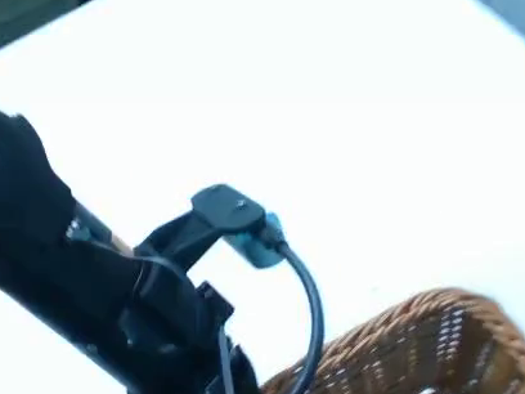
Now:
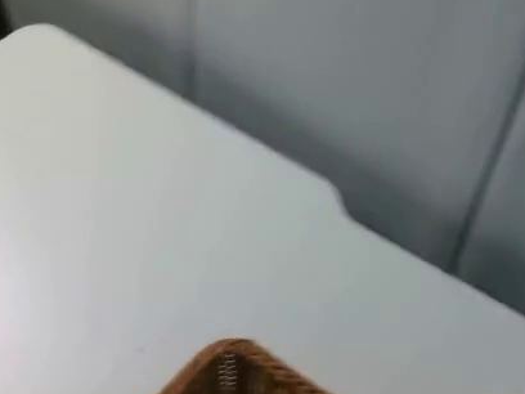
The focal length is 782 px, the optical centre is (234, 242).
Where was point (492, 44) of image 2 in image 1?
out of view
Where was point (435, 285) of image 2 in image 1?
out of view
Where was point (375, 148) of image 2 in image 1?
out of view
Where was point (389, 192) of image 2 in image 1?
out of view
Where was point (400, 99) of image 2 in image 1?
out of view
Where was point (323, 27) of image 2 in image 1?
out of view
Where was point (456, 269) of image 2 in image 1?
out of view
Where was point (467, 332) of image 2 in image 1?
out of view
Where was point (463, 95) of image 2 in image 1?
out of view
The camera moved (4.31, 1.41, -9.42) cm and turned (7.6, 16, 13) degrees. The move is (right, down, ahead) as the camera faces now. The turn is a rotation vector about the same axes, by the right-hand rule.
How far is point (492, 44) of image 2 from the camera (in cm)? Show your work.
Match in image 1: out of view, so can't triangulate
Estimated depth ≈ 66.2 cm
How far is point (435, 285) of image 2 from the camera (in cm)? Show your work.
Match in image 1: out of view, so can't triangulate
Estimated depth ≈ 79.1 cm
